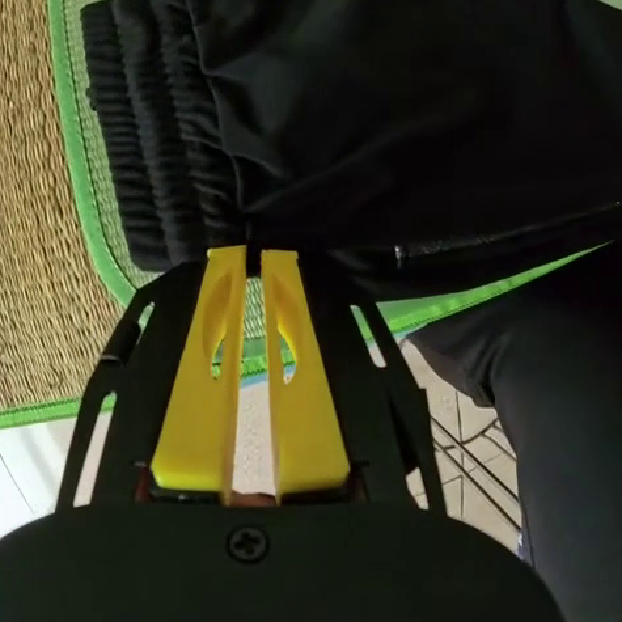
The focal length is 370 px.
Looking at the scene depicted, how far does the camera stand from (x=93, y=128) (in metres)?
0.26

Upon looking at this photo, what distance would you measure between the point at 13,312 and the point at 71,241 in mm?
95

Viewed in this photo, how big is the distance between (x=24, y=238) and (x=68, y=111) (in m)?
0.13

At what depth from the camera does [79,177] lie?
26.2 centimetres

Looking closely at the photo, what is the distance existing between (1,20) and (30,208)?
0.22 meters

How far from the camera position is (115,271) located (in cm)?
28.4

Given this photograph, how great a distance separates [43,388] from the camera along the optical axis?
0.29m

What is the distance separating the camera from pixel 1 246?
25.8cm

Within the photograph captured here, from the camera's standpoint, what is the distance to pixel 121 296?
0.942 ft

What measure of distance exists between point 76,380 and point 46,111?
258 millimetres

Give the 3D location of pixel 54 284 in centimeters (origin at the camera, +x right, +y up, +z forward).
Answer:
(-23.0, 1.9, 27.7)

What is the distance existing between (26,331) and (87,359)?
68 mm

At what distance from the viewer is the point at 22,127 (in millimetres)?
241

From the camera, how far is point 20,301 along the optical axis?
10.68 inches

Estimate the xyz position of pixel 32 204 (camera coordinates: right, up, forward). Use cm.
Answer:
(-25.2, 9.2, 25.8)

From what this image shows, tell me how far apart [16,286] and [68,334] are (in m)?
0.07

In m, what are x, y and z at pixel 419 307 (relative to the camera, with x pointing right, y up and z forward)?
(0.100, 0.002, 0.332)

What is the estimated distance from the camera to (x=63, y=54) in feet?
0.77
